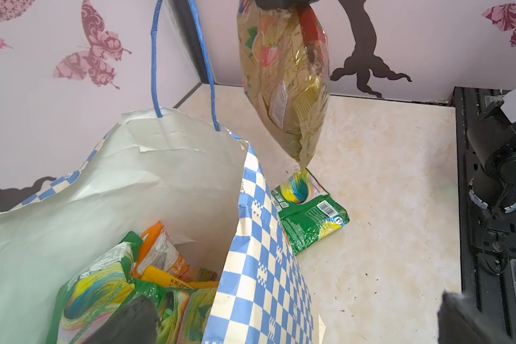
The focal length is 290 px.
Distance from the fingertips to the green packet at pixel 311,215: 385 millimetres.
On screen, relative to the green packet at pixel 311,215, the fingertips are lower.
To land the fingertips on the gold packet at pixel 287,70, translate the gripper 5 millimetres to the left, 7 millimetres up and 291 millimetres forward.
